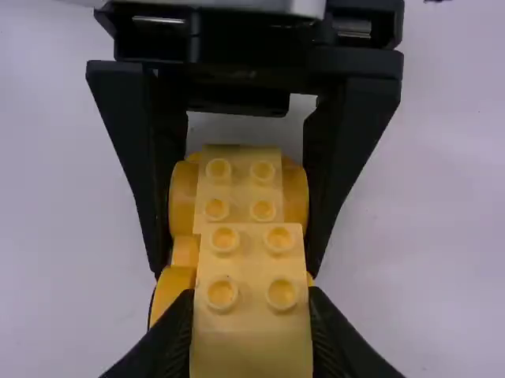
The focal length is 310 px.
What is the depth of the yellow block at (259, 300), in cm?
8.6
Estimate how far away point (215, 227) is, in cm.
9.7
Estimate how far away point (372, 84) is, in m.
0.09
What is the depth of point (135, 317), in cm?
12.9
